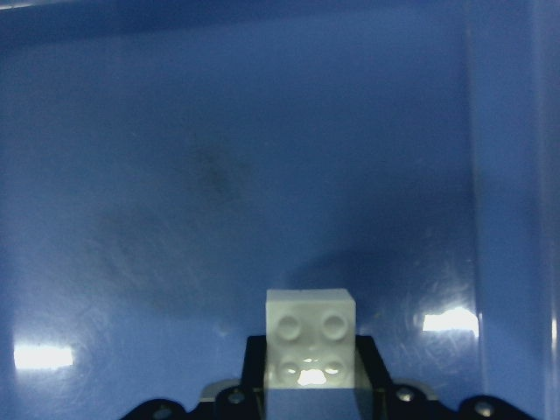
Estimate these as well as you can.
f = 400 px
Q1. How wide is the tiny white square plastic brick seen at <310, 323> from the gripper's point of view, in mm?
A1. 32

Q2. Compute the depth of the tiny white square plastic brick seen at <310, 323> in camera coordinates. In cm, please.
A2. 14.8

